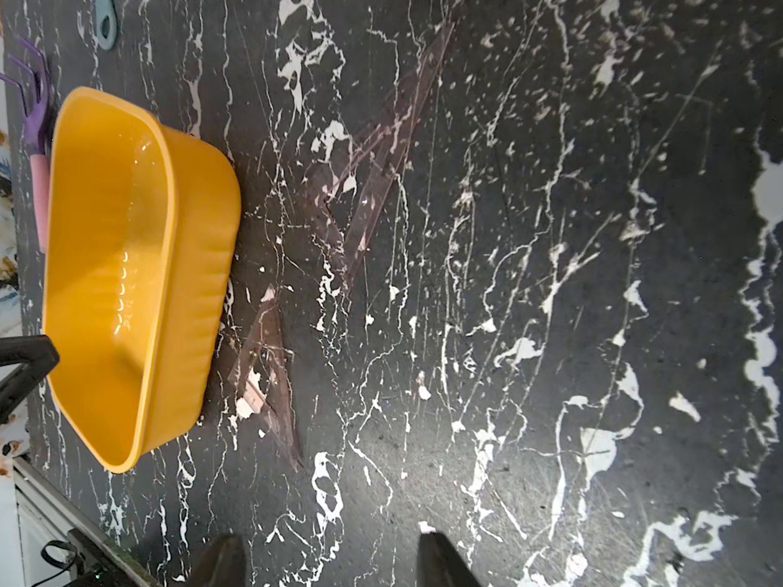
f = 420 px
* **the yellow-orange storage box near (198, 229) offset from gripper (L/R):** left by 4 inches
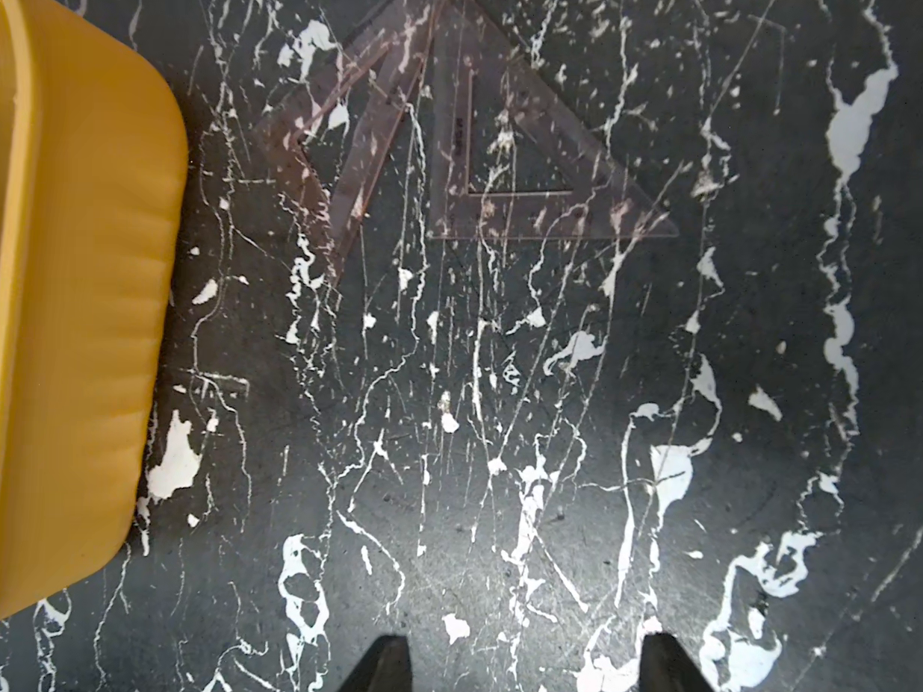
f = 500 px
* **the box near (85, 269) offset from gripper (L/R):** left by 6 inches
